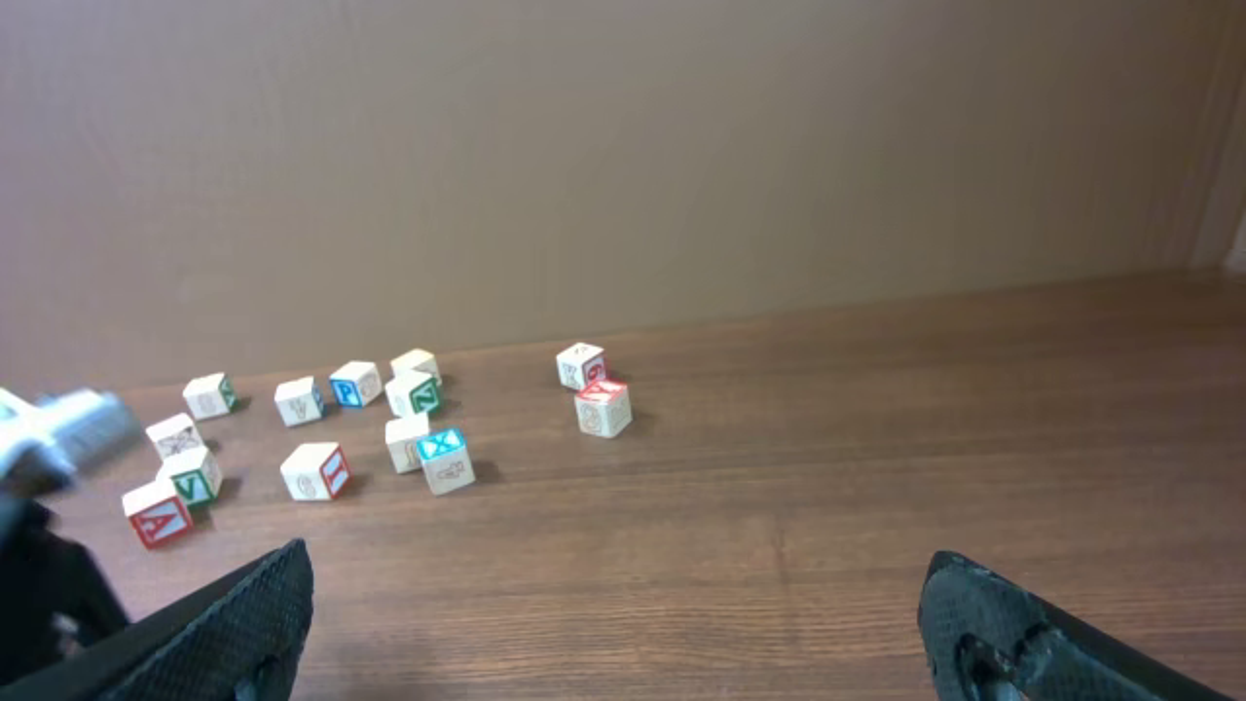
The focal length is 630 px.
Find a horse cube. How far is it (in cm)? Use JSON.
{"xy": [604, 402], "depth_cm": 45.8}
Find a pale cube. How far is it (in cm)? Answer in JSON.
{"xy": [403, 429], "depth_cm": 46.1}
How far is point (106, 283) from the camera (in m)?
0.629
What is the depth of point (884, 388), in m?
0.476
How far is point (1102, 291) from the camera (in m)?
0.571
